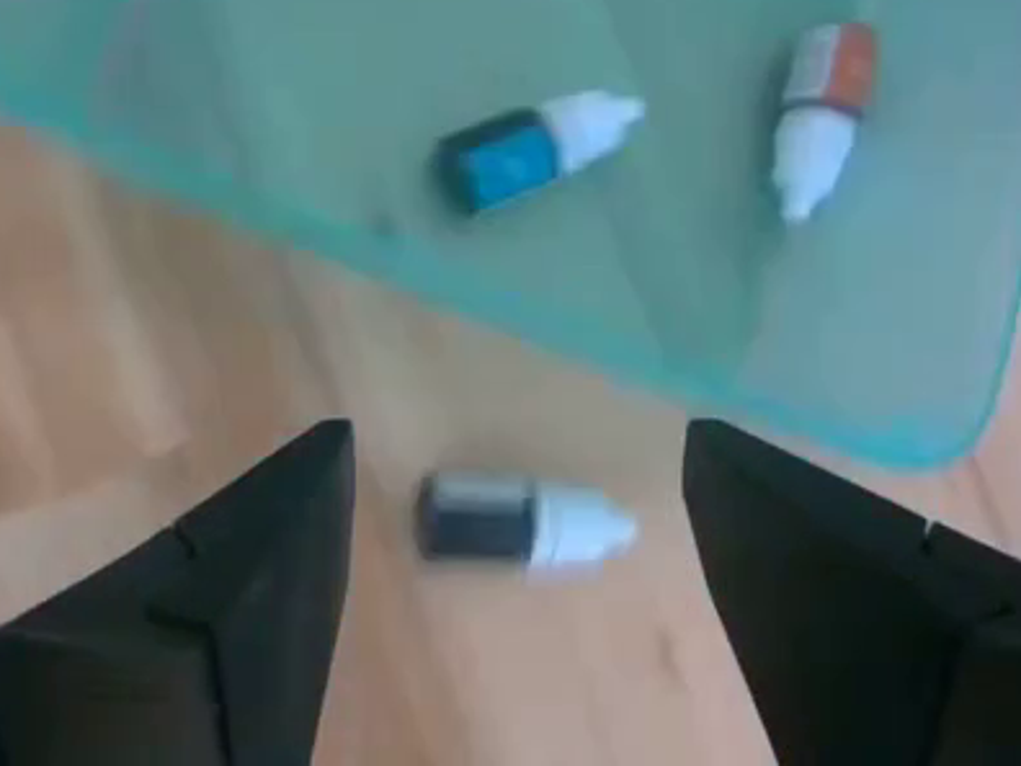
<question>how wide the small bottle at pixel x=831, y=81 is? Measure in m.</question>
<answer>I'd say 0.018 metres.</answer>
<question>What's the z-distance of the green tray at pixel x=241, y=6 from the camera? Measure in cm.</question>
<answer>Roughly 19.3 centimetres.</answer>
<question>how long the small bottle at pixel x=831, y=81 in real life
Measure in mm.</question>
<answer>I'd guess 49 millimetres.</answer>
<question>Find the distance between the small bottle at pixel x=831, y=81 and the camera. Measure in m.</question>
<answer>0.197 metres, roughly.</answer>
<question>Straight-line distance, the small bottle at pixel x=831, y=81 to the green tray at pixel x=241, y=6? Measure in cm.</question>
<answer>The distance is about 13.9 centimetres.</answer>
